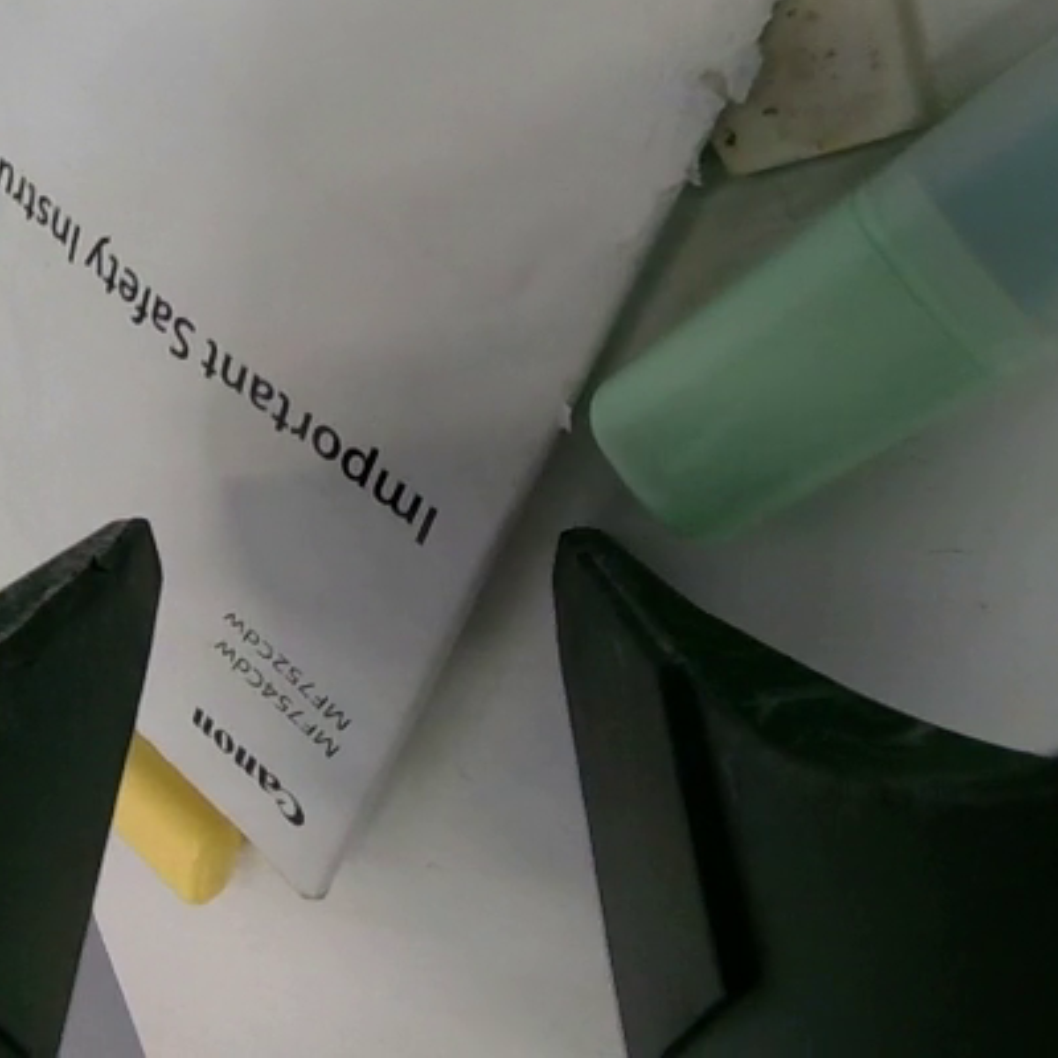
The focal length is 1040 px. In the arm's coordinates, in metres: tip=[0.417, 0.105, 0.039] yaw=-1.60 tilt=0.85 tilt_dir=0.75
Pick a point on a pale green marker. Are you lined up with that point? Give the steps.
Pale green marker: at (887, 318)
Spot straight below the gripper: (426, 513)
Offset right in the image ≈ 0.066 m
Offset up in the image ≈ 0.042 m
Image right, in the arm's axes = (cos(yaw), sin(yaw)) = (cos(-1.60), sin(-1.60)) = (-0.029, -1.000)
Image up, in the arm's axes = (-sin(yaw), cos(yaw)) = (1.000, -0.029)
Move = offset right * image right + offset up * image up = 0.066 * (-0.029, -1.000) + 0.042 * (1.000, -0.029) = (0.040, -0.067) m
New position = tip + move = (0.417, 0.105) + (0.040, -0.067) = (0.457, 0.038) m
Distance to move = sqrt(0.040^2 + (-0.067)^2) = 0.078 m
Lined up (within 0.02 m)? 0.078 >= 0.02, so no
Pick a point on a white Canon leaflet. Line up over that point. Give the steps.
White Canon leaflet: at (305, 133)
Spot straight below the gripper: (426, 513)
Offset right in the image ≈ -0.023 m
Offset up in the image ≈ 0.057 m
Image right, in the arm's axes = (cos(yaw), sin(yaw)) = (cos(-1.60), sin(-1.60)) = (-0.029, -1.000)
Image up, in the arm's axes = (-sin(yaw), cos(yaw)) = (1.000, -0.029)
Move = offset right * image right + offset up * image up = -0.023 * (-0.029, -1.000) + 0.057 * (1.000, -0.029) = (0.058, 0.021) m
New position = tip + move = (0.417, 0.105) + (0.058, 0.021) = (0.475, 0.126) m
Distance to move = sqrt(0.058^2 + 0.021^2) = 0.062 m
Lined up to begin with (within 0.02 m)? 0.062 >= 0.02, so no
